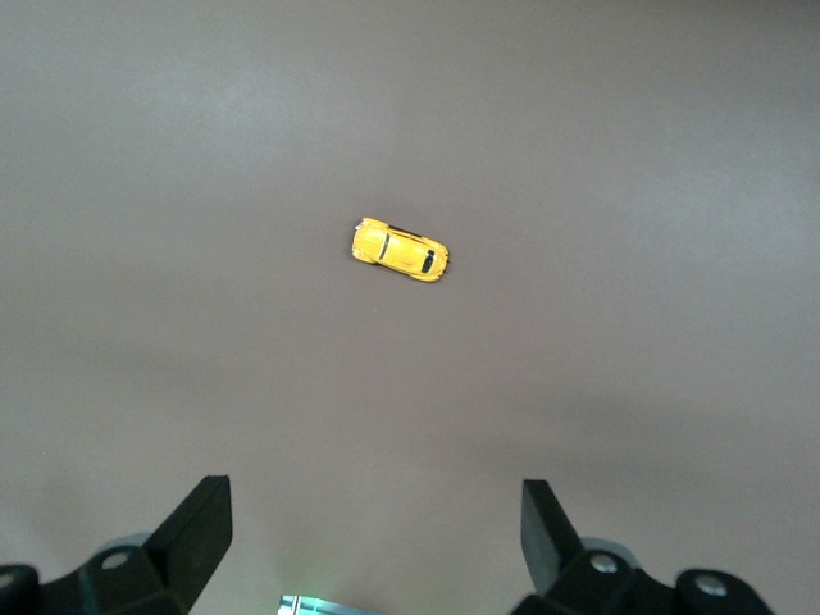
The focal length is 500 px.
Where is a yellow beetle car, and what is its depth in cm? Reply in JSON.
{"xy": [408, 253], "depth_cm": 53.8}
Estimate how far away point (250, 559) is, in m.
0.64
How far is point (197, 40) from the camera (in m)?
0.54
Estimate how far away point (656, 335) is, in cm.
56.9
